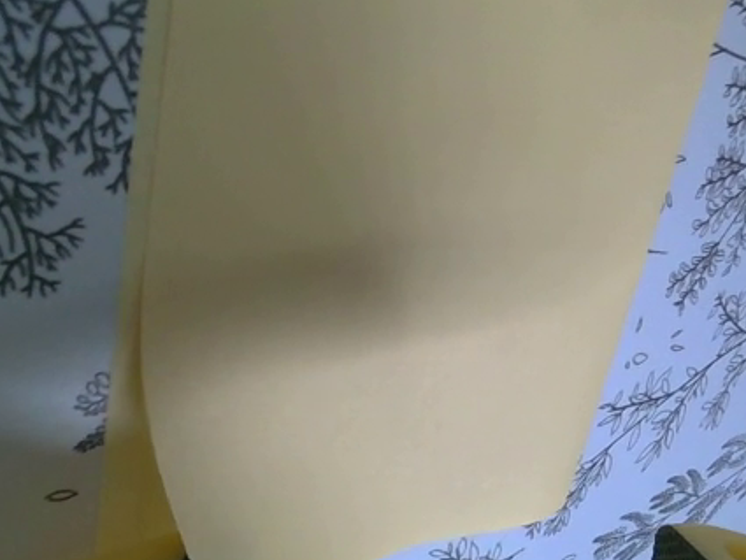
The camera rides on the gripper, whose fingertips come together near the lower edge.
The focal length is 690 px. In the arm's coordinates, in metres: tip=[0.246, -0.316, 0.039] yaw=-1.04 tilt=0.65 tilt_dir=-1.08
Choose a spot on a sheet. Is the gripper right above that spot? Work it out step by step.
Sheet: pixel (422, 202)
Spot straight below the gripper: (349, 466)
Error right in the image ≈ 0.015 m
Error up in the image ≈ 0.042 m
Image right, in the arm's axes = (cos(yaw), sin(yaw)) = (cos(-1.04), sin(-1.04)) = (0.506, -0.862)
Image up, in the arm's axes = (-sin(yaw), cos(yaw)) = (0.862, 0.506)
Move = error right × image right + error up × image up = 0.015 × (0.506, -0.862) + 0.042 × (0.862, 0.506) = (0.044, 0.008) m
Target = tip + move = (0.246, -0.316) + (0.044, 0.008) = (0.290, -0.308) m
Distance to move = √(0.044² + 0.008²) = 0.045 m
Lined up (within 0.02 m)? 0.045 ≥ 0.02, so no
